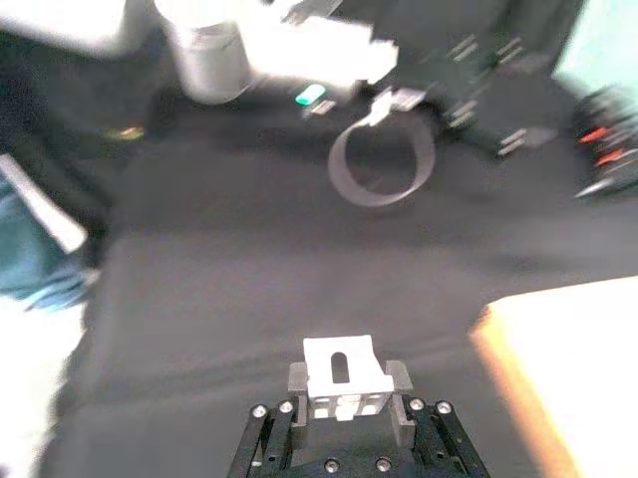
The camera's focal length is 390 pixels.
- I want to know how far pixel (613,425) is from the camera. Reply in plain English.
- 9.7 inches or so.
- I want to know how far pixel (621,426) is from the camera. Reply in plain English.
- 9.7 inches or so.
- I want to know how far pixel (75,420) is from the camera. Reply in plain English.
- 9.1 inches or so.
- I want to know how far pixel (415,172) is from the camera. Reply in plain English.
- 16.0 inches or so.
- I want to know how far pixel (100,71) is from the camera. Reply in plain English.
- 29.8 inches or so.
